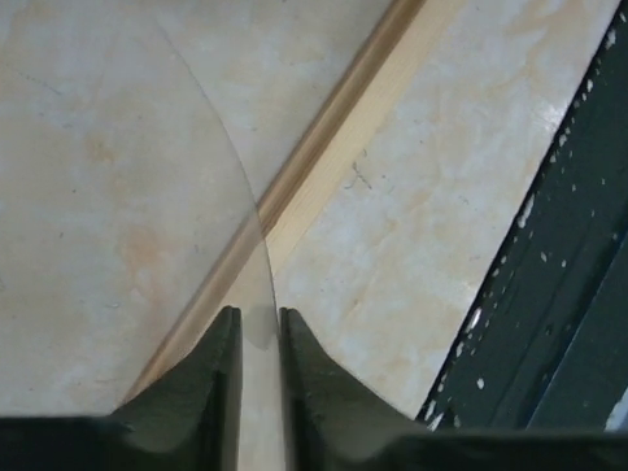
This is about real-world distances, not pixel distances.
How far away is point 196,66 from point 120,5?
40 millimetres

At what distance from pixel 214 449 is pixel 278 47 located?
8.38 inches

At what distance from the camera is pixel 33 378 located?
0.251 m

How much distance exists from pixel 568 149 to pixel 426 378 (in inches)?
5.62

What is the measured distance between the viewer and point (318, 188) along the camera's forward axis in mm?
252

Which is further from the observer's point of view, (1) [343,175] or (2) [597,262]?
(2) [597,262]

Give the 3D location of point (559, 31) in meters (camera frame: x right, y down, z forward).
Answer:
(0.120, -0.101, 0.289)

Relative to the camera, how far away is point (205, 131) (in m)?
0.249

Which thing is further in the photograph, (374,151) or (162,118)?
(374,151)

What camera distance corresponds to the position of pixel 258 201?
26.4cm

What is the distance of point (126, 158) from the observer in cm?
24.2

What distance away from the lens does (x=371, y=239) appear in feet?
0.938

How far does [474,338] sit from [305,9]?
193mm

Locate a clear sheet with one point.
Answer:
(25,192)

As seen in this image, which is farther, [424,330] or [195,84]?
[424,330]

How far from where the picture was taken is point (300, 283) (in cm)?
28.0

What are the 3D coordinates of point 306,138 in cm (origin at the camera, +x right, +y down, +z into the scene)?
(-0.4, -4.5, 26.1)

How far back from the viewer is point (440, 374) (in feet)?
1.042
